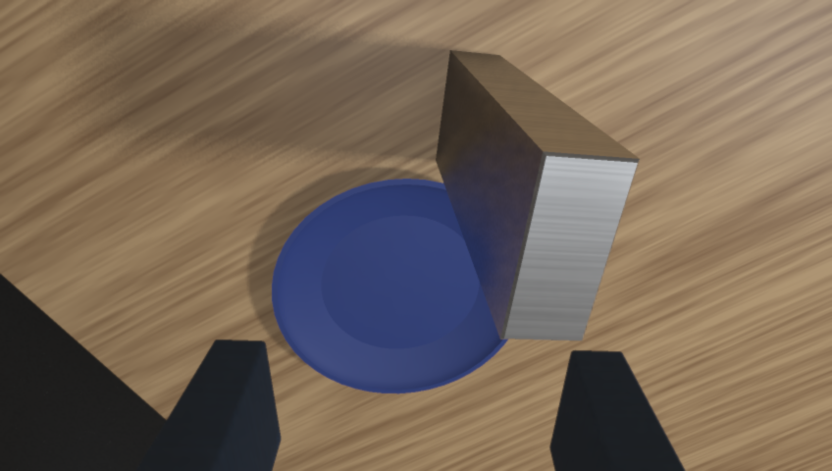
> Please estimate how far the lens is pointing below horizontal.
61°
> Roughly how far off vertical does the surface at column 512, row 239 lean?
0°
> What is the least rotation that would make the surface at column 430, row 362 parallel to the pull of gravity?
66°
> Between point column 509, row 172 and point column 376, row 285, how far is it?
6.8 inches
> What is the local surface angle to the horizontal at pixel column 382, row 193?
30°
